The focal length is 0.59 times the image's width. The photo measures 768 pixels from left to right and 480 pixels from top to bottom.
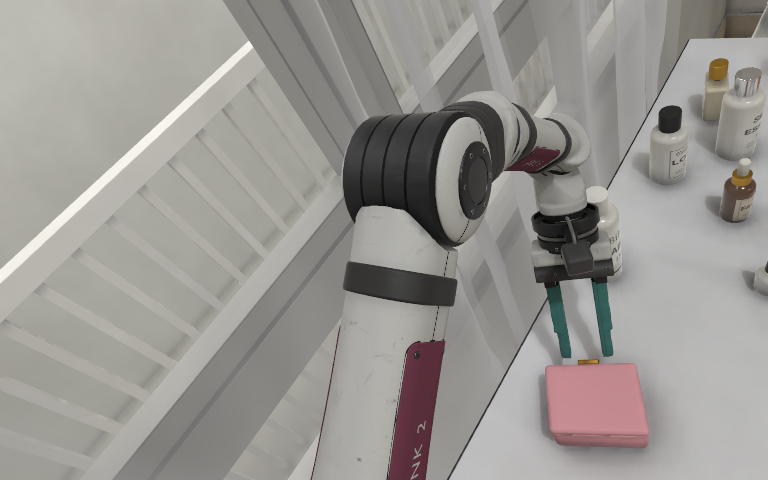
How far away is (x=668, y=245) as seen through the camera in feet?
2.136

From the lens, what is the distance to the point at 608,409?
1.657 ft

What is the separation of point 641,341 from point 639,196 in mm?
248

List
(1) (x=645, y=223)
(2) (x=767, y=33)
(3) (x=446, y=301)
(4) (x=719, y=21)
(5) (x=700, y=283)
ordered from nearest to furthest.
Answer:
1. (3) (x=446, y=301)
2. (5) (x=700, y=283)
3. (1) (x=645, y=223)
4. (2) (x=767, y=33)
5. (4) (x=719, y=21)

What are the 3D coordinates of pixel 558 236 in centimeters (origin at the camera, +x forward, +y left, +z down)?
(48.8, -18.5, -0.4)

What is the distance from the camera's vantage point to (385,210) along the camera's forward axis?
9.00 inches

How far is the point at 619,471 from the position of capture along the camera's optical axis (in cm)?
51.3

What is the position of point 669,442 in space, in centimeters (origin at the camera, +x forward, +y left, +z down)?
(51.1, -31.7, 22.5)

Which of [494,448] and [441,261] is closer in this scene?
[441,261]

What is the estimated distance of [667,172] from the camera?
689mm

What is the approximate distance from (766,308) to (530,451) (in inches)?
13.07

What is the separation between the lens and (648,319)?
0.600m

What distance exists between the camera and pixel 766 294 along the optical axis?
558mm

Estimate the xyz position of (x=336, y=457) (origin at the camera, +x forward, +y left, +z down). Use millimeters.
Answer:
(226, 23, 107)

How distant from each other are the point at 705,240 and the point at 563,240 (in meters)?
0.295

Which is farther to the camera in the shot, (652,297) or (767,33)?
(767,33)

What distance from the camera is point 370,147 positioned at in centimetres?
23.6

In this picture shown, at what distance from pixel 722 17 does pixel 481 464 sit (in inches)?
82.69

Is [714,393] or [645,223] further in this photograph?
[645,223]

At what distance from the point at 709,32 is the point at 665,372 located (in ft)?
5.717

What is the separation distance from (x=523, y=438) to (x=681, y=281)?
11.69 inches

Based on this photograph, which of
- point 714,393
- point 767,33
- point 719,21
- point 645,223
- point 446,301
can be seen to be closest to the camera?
point 446,301

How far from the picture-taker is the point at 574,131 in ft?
1.522
